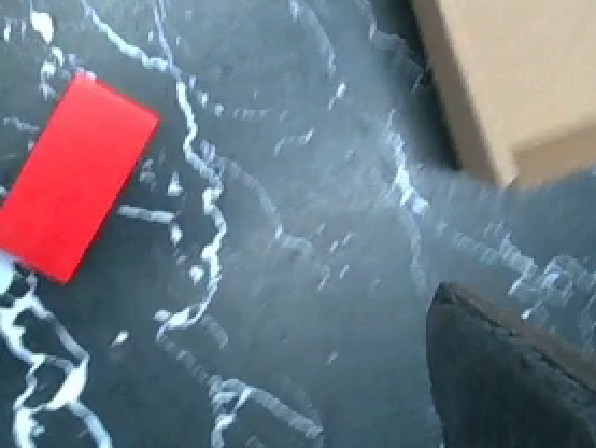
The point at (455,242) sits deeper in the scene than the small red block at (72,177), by 46 mm.
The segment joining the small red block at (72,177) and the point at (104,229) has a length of 25 mm.
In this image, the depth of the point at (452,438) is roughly 140 mm.
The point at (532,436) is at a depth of 109 mm.
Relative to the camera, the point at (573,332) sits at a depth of 306 mm.
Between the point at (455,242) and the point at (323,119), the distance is 61 mm.
